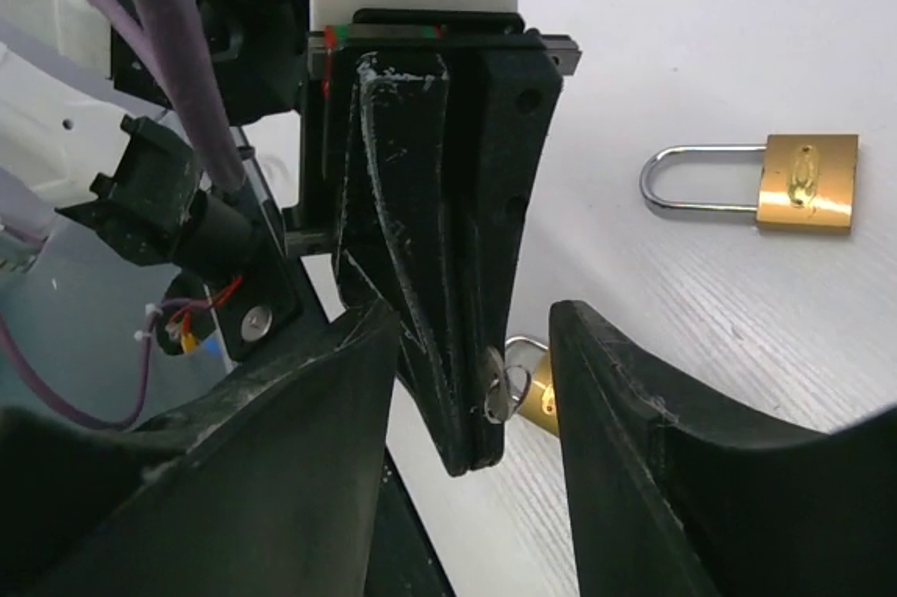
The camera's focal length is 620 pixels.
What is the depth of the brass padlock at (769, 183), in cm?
33.2
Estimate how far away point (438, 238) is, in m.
0.171
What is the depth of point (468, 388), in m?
0.180
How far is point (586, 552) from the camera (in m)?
0.101
